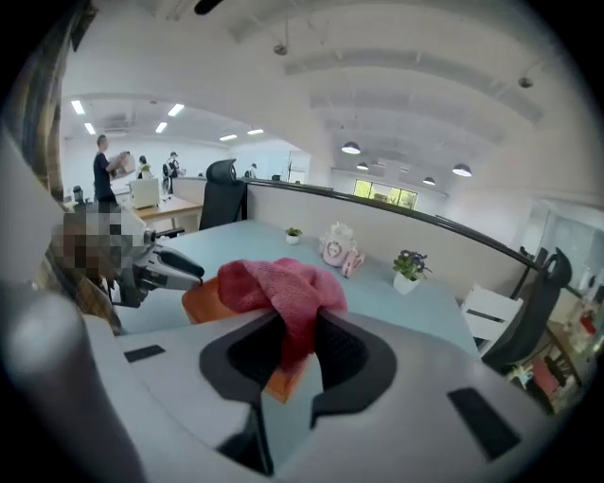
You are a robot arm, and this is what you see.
Of pixel 219,205 and the crumpled red terry cloth at 278,282, the camera is closer to the crumpled red terry cloth at 278,282.
In this image, the depth of pixel 256,319 is roughly 0.080 metres.
Pixel 195,270 sits 0.250 metres from the camera.
Between pixel 417,182 and the crumpled red terry cloth at 278,282, the distance is 6.482 metres.
